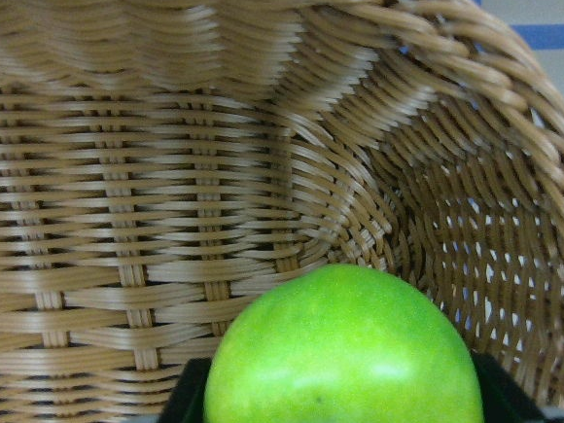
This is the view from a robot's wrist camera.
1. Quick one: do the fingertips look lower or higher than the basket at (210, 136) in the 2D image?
Lower
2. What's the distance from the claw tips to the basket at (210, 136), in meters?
0.097
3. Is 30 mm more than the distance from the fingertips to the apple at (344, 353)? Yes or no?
No
